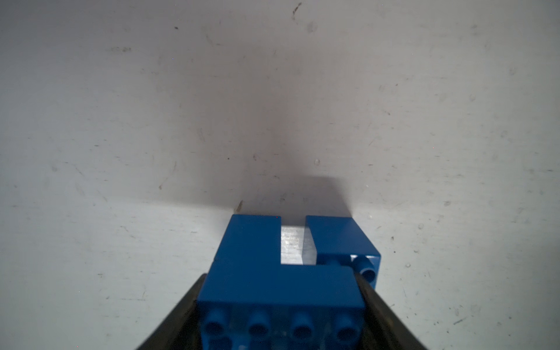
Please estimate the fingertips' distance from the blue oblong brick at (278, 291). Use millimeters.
28

